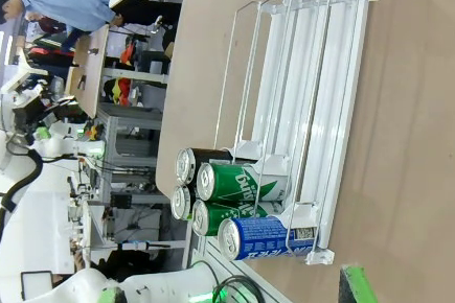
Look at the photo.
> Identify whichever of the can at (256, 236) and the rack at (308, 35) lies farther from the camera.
The rack.
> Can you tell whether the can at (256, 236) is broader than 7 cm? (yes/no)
No.
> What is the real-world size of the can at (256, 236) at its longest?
13.0 cm.
